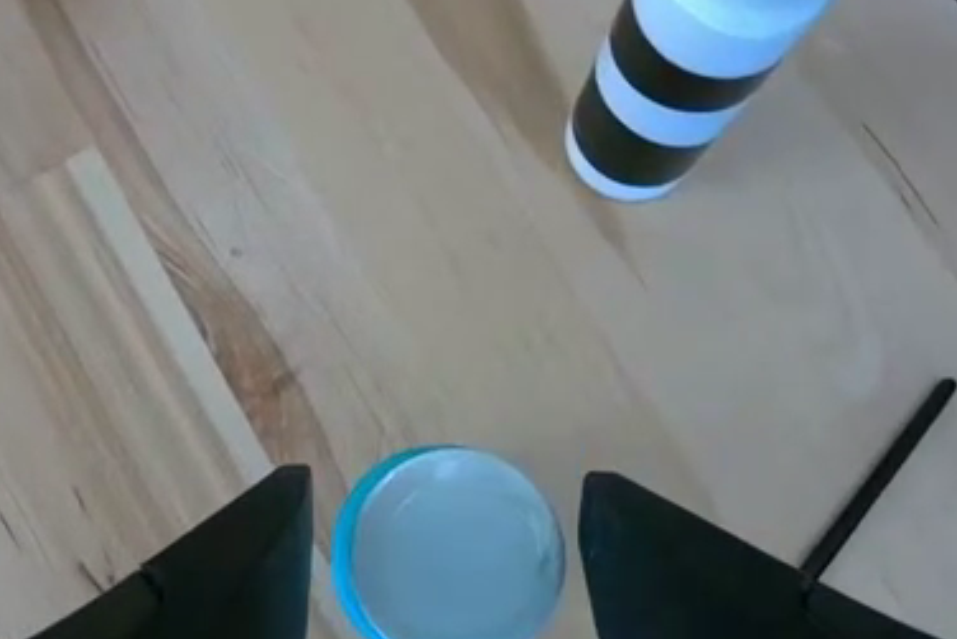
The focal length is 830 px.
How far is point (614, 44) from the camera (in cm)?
17.2
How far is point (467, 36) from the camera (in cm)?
22.6
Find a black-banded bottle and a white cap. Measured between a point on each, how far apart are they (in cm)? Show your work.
Black-banded bottle: pixel (693, 54), depth: about 15.3 cm
White cap: pixel (444, 558), depth: about 9.9 cm
Offset in the image plane: about 9.7 cm
Depth offset = 15.3 - 9.9 = 5.4 cm
Distance = sqrt(offset in the image plane^2 + depth offset^2) = sqrt(9.7^2 + 5.4^2) = 11.1 cm
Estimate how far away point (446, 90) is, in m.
0.22
